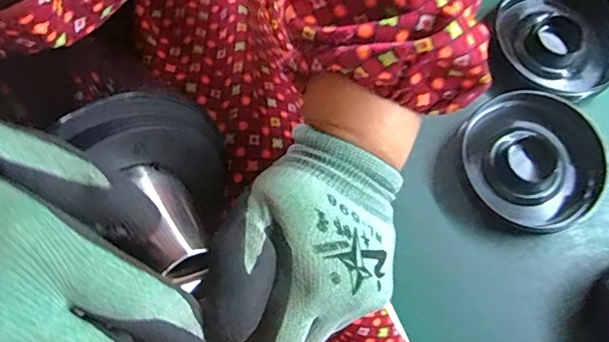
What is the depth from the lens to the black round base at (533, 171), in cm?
43.1
